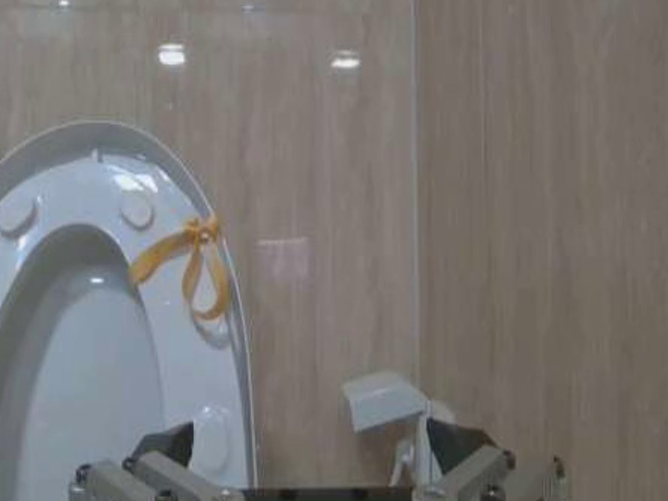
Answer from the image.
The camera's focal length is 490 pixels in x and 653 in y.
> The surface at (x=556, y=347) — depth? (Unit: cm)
46.4 cm.
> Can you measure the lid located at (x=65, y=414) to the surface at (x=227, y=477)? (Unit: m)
0.222 m.
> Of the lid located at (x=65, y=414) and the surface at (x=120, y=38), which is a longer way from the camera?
The surface at (x=120, y=38).
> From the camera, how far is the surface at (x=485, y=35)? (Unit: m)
0.619 m.
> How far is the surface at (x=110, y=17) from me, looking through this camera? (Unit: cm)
80.2 cm.
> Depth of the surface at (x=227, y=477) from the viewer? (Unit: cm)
43.2 cm.
